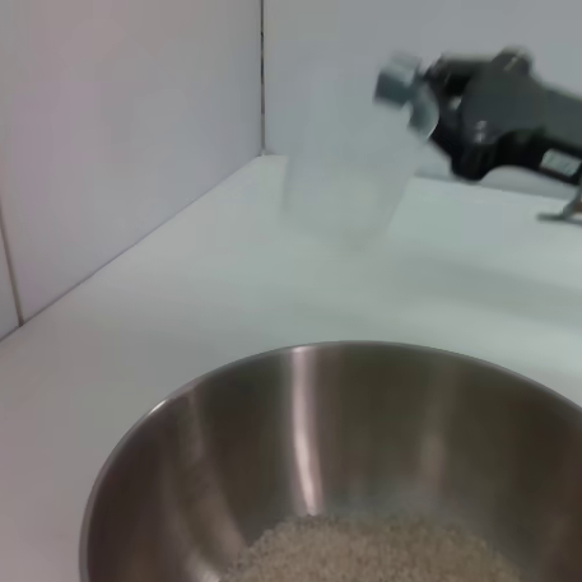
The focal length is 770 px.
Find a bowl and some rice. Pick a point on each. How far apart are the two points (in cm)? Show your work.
Bowl: at (373, 429), depth ≈ 39.5 cm
Rice: at (317, 563), depth ≈ 36.7 cm
Gap in the image plane ≈ 6.5 cm
Depth gap = 39.5 - 36.7 = 2.8 cm
Total distance = sqrt(gap in the image plane^2 + depth gap^2) = sqrt(6.5^2 + 2.8^2) = 7.1 cm
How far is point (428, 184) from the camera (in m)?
0.794
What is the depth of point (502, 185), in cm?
78.8
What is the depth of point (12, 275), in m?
0.524
